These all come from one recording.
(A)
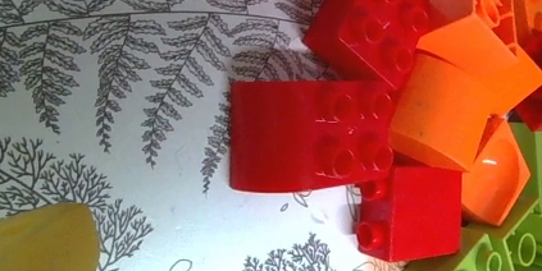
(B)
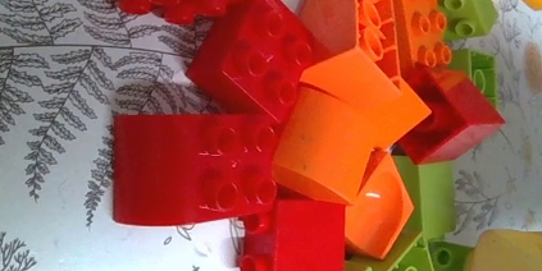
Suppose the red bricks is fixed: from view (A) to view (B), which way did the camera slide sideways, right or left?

right

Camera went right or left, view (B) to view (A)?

left

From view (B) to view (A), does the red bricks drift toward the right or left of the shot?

right

